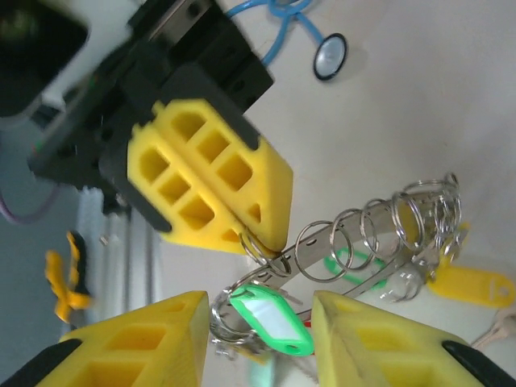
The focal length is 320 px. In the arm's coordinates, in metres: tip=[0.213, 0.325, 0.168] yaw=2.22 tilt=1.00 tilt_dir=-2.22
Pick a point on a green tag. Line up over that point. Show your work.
Green tag: pixel (270, 316)
Spot straight below the gripper: (285, 315)
Gap right in the image ≈ -0.006 m
Gap up in the image ≈ 0.000 m
Image right, in the arm's axes = (cos(yaw), sin(yaw)) = (cos(2.22), sin(2.22)) = (-0.605, 0.797)
Image up, in the arm's axes = (-sin(yaw), cos(yaw)) = (-0.797, -0.605)
Move = gap right × image right + gap up × image up = -0.006 × (-0.605, 0.797) + 0.000 × (-0.797, -0.605) = (0.004, -0.005) m
Target = tip + move = (0.213, 0.325) + (0.004, -0.005) = (0.217, 0.320) m
Length of the move = √(0.004² + (-0.005)²) = 0.006 m
Already lined up (within 0.02 m)? 0.006 < 0.02, so yes
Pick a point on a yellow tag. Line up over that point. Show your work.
Yellow tag: pixel (468, 286)
Spot straight below the gripper: (285, 315)
Gap right in the image ≈ 0.081 m
Gap up in the image ≈ 0.028 m
Image right, in the arm's axes = (cos(yaw), sin(yaw)) = (cos(2.22), sin(2.22)) = (-0.605, 0.797)
Image up, in the arm's axes = (-sin(yaw), cos(yaw)) = (-0.797, -0.605)
Move = gap right × image right + gap up × image up = 0.081 × (-0.605, 0.797) + 0.028 × (-0.797, -0.605) = (-0.071, 0.048) m
Target = tip + move = (0.213, 0.325) + (-0.071, 0.048) = (0.142, 0.373) m
Length of the move = √((-0.071)² + 0.048²) = 0.086 m
Already lined up (within 0.02 m)? 0.086 ≥ 0.02, so no
